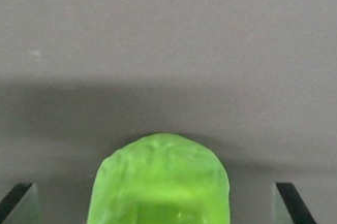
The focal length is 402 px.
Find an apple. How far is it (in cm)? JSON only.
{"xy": [157, 221], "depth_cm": 14.6}
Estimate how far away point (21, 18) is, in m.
0.202
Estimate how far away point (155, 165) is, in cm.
16.3
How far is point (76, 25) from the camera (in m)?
0.202
